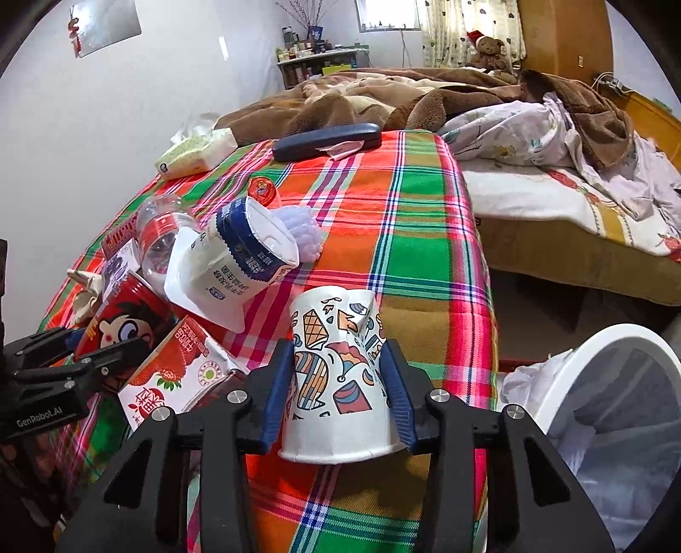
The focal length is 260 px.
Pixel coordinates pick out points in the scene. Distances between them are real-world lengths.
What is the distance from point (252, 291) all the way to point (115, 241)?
20.2 cm

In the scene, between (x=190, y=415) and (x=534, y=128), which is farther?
(x=534, y=128)

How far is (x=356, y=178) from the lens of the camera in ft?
0.843

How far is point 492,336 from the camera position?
0.130 metres

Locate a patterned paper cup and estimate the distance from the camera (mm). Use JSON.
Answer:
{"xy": [336, 374], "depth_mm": 92}

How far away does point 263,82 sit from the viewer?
1.557m

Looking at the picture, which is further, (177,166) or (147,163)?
(147,163)

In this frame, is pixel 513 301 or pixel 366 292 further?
pixel 513 301

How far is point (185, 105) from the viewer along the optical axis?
41.01 inches

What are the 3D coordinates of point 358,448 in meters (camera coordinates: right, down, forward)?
(0.008, 0.056, 0.075)

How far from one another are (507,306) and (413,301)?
67.2 centimetres

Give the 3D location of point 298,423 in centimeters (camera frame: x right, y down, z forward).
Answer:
(-1.3, 5.3, 8.8)

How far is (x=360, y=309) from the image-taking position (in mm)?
115

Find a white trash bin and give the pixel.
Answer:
(605,409)

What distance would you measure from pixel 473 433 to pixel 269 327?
0.127 m

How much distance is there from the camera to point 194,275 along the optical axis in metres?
0.126

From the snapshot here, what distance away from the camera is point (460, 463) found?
0.047 m

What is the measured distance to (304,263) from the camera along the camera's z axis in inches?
7.34

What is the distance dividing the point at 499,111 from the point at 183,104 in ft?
4.888
